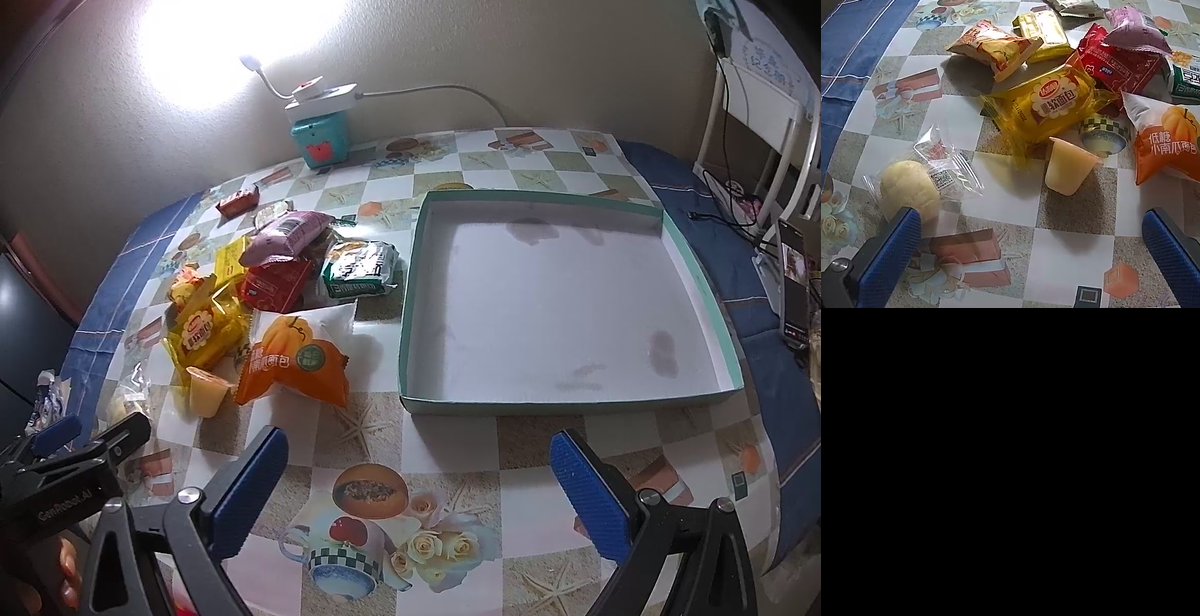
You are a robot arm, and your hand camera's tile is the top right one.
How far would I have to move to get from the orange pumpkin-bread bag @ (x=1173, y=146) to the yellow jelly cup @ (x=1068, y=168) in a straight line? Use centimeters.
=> 8.5 centimeters
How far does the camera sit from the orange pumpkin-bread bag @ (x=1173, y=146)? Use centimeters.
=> 17.1 centimeters
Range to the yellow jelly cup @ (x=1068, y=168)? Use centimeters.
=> 19.2 centimeters
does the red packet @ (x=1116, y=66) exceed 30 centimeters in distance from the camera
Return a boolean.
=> False
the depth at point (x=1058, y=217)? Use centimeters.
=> 20.7 centimeters
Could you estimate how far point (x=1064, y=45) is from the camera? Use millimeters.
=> 263 millimeters
